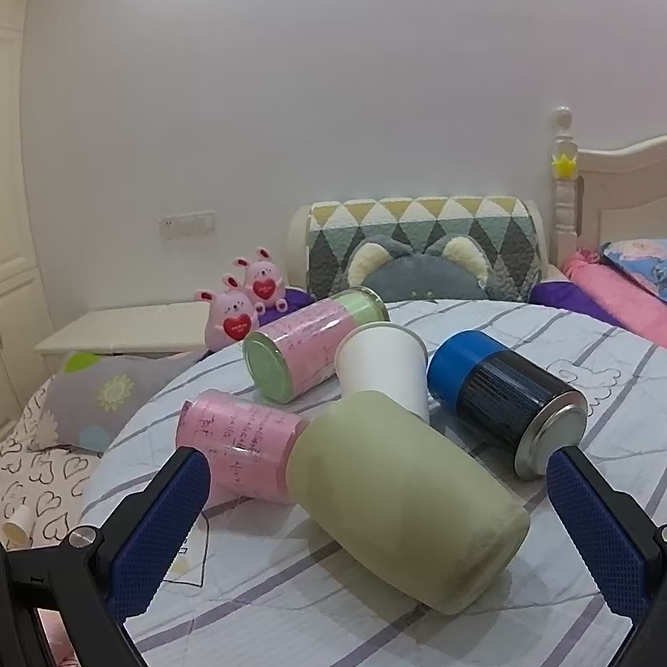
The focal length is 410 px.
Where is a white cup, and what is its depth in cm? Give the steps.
Position in the image: (382, 354)
Opposite edges: (337, 350), (426, 377)
Size in pixels = √((426 − 337)² + (377 − 350)²) = 93 px
True size ≈ 6.9 cm
Depth = focal length × true size / size in pixels = 410 × 6.9 / 93 = 30.4 cm
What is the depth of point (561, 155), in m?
1.07
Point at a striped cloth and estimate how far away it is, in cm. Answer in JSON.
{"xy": [269, 635], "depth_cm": 14.3}
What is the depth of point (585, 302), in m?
0.89
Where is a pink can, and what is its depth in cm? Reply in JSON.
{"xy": [246, 441], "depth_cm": 21.0}
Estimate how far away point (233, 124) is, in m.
1.17
